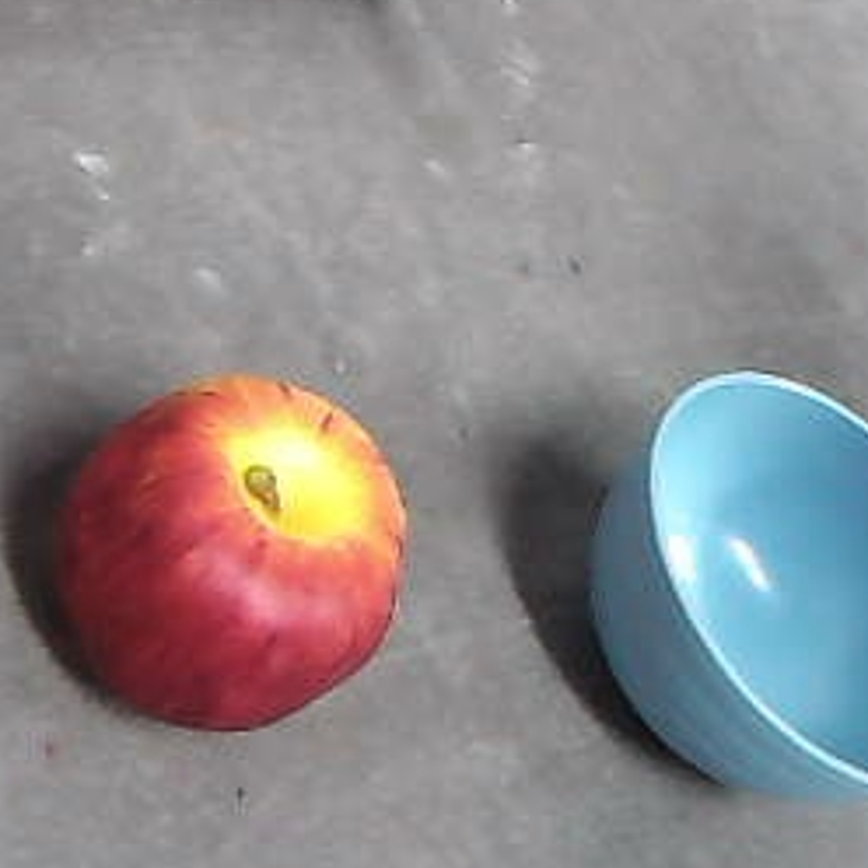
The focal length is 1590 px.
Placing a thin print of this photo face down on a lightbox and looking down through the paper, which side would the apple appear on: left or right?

Right.

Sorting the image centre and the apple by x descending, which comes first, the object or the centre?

The centre.

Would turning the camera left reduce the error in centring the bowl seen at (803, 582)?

No.

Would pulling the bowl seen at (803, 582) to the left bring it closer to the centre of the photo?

Yes.

